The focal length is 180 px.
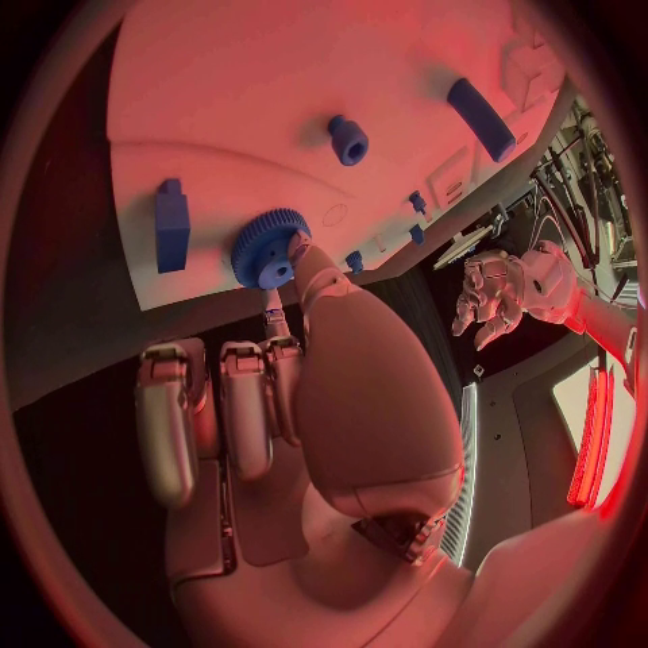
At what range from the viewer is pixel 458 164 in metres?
0.121

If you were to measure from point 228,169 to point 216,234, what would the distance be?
3.6cm

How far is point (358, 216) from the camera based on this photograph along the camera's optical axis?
6.12 inches

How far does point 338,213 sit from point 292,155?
74mm

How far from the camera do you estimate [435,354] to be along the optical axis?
161.7 cm

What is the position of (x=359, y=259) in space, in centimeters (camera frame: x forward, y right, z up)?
(23.0, 5.3, 6.8)

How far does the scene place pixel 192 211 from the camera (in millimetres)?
68

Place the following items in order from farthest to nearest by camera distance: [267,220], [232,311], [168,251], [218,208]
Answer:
[232,311]
[267,220]
[218,208]
[168,251]

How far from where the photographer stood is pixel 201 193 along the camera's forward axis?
0.064 metres

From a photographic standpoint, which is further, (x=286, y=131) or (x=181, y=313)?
(x=181, y=313)

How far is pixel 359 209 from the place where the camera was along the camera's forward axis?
0.146 metres

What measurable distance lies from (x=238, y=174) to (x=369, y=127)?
0.067 metres

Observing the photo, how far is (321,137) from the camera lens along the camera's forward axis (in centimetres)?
6.6

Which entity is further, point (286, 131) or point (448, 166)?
point (448, 166)

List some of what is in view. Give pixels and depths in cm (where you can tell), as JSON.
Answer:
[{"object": "blue block", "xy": [173, 223], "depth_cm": 4.8}, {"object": "gear", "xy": [267, 251]}]

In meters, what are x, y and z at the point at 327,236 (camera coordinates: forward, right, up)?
(0.162, 0.008, 0.065)

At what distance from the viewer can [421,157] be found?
10.7 centimetres

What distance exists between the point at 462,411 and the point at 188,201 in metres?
3.081
